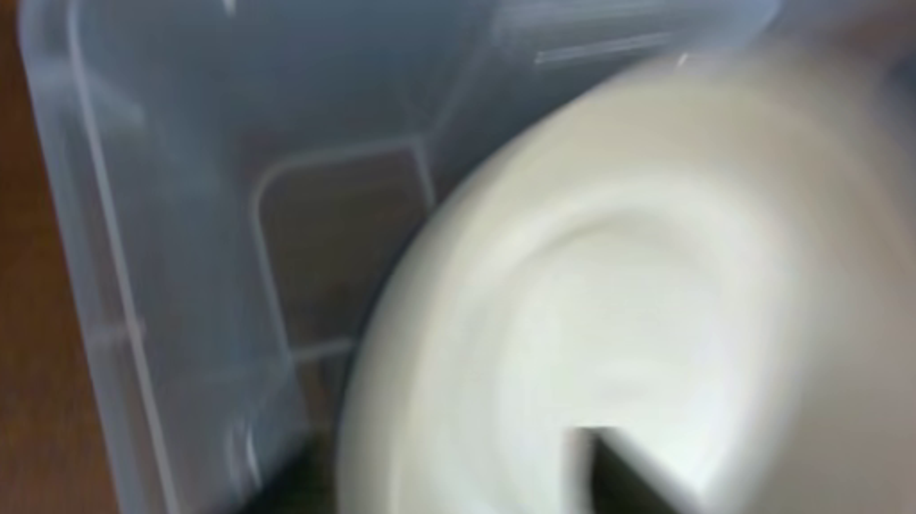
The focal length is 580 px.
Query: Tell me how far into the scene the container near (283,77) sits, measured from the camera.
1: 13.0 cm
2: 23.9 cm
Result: 2
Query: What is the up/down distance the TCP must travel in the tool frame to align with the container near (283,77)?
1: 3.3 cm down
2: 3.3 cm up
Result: 2
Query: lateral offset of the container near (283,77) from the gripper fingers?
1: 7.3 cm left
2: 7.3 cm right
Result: 1
